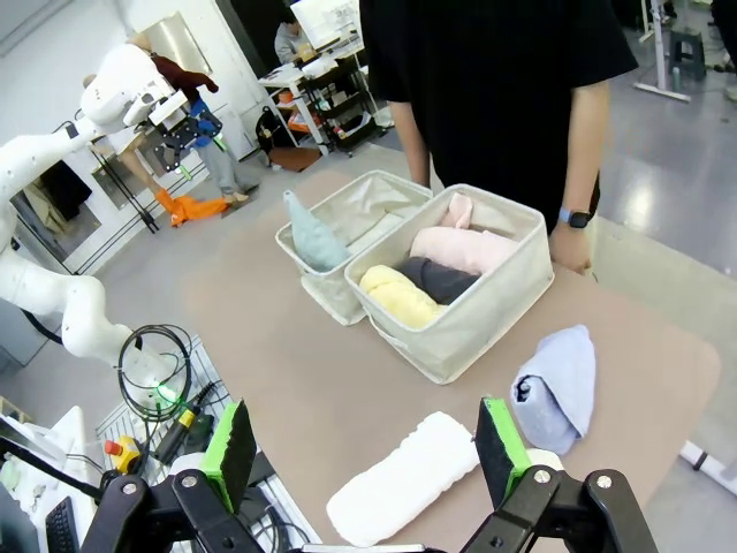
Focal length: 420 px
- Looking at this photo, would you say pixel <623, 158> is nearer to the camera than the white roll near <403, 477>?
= No.
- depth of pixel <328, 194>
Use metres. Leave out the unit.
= 1.163
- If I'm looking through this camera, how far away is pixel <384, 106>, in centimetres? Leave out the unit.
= 332.4
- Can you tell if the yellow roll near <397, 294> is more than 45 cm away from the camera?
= Yes.
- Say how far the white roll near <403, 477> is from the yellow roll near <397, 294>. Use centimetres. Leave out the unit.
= 28.4
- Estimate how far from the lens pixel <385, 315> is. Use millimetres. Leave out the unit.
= 596
